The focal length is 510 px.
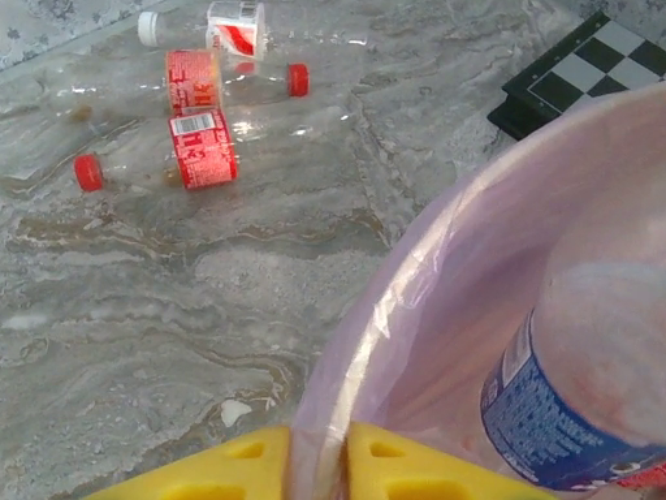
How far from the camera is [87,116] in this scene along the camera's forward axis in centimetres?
48.7

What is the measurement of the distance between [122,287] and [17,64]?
0.310 metres

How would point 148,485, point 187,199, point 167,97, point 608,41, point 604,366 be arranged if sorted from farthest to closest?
1. point 608,41
2. point 167,97
3. point 187,199
4. point 604,366
5. point 148,485

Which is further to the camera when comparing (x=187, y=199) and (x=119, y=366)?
(x=187, y=199)

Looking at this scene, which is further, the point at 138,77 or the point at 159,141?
the point at 138,77

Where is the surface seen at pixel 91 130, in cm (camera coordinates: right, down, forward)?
(-23.1, -11.4, 47.8)

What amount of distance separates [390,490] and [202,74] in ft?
1.450

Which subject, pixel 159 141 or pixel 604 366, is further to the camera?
pixel 159 141

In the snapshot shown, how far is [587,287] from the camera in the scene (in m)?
0.150

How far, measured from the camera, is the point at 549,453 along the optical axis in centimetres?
16.4

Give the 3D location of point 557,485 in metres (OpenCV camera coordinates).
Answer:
(0.075, 0.078, 0.171)

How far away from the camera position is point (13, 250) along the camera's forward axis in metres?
0.410

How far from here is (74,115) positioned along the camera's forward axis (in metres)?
0.486

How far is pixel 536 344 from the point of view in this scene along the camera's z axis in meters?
0.158

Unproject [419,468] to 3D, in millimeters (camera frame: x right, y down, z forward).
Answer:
(12, 31, 72)

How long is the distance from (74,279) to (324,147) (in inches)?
9.96

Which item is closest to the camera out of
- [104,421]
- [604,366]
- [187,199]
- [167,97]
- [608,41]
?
[604,366]

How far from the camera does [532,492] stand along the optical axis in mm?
66

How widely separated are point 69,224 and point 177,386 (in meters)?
0.175

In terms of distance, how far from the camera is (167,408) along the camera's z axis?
36.3cm

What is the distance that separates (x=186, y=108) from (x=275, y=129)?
8.7 centimetres

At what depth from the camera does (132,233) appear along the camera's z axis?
429mm

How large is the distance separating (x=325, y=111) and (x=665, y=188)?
15.87 inches
